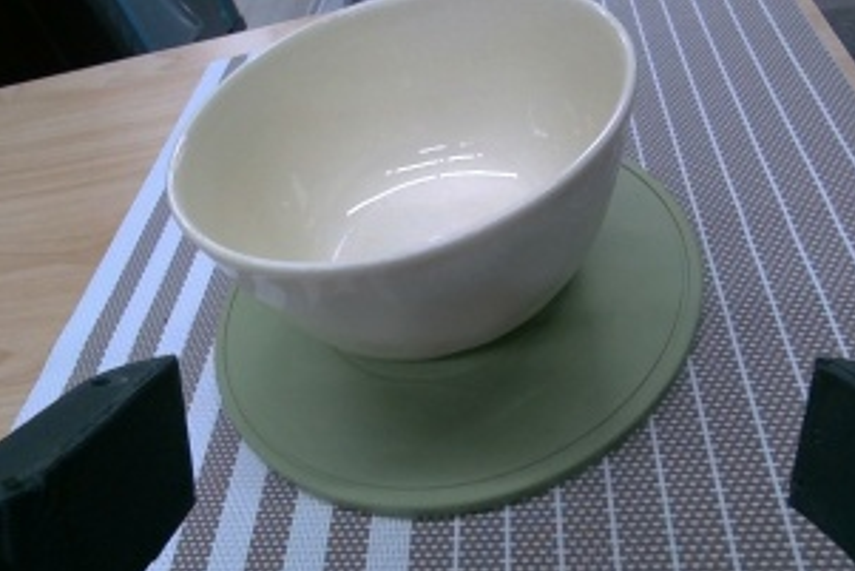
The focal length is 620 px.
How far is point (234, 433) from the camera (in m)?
0.193
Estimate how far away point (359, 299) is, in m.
0.130
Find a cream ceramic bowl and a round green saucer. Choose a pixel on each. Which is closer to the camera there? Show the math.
Cream ceramic bowl: at (396, 160), depth ≈ 22.0 cm
Round green saucer: at (441, 436), depth ≈ 17.0 cm
Comparison: 17.0 < 22.0
Answer: round green saucer
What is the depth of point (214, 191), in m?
0.172
